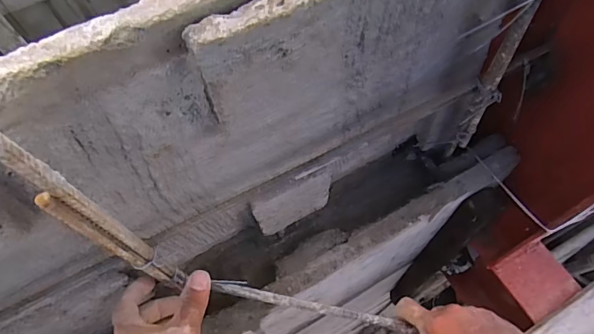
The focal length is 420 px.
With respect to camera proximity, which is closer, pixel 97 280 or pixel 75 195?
pixel 75 195

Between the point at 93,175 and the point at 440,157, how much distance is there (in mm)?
447

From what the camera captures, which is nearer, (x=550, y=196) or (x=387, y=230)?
(x=387, y=230)

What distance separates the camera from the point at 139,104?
0.27 meters

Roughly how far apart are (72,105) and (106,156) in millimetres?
55

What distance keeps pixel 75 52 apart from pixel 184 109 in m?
0.09

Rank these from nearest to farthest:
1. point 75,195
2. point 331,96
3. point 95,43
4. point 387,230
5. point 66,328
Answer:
1. point 95,43
2. point 75,195
3. point 331,96
4. point 66,328
5. point 387,230

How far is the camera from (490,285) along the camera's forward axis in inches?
33.65

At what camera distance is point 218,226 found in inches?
19.04

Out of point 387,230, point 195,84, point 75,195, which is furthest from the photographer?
point 387,230

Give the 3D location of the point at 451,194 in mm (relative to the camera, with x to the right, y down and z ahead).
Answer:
(203, 36, 555)

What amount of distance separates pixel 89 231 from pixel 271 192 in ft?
0.65

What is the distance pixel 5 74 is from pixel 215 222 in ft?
0.94

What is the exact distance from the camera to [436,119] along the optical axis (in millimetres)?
514

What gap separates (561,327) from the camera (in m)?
0.62

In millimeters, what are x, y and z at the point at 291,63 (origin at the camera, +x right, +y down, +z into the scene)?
(-3, -67, 275)

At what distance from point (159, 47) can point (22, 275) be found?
0.824 feet

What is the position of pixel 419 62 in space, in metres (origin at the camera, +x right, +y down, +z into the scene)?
(0.122, -0.104, 0.420)

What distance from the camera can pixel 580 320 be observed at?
24.45 inches

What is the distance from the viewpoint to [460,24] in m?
0.39

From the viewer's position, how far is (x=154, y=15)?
0.751 ft

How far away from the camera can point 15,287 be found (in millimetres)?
366
